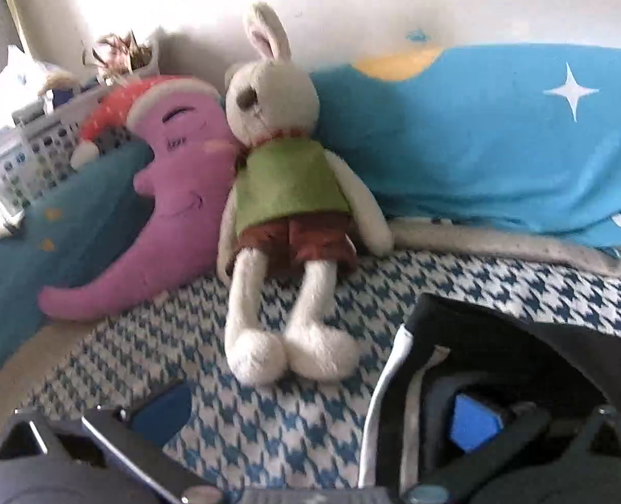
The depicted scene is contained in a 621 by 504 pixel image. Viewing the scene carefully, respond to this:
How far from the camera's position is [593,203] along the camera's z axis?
0.259 m

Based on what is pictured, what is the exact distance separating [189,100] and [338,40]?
20.6 cm

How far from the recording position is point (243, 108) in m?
0.367

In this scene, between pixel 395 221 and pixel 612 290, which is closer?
pixel 612 290

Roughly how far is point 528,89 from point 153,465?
1.168 feet

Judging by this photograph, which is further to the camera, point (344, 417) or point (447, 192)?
point (447, 192)

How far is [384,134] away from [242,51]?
30.9 cm

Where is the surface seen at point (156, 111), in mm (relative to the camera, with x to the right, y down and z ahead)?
(-202, -191, 455)

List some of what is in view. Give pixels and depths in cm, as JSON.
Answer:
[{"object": "plush rabbit", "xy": [282, 187], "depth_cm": 34.0}, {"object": "white basket", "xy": [45, 146], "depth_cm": 45.8}, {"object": "purple moon cushion", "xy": [174, 207], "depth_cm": 40.6}, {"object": "houndstooth bed sheet", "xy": [256, 433], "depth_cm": 24.2}]

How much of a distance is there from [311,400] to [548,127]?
0.294m

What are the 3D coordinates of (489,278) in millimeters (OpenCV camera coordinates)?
(145, 19, 286)

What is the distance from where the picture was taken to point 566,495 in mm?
46

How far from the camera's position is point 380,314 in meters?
0.296

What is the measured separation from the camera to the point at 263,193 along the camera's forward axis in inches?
13.68

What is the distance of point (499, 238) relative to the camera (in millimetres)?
311

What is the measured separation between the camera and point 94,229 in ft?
1.428

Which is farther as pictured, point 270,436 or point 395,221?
point 395,221

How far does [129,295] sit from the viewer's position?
0.403 m
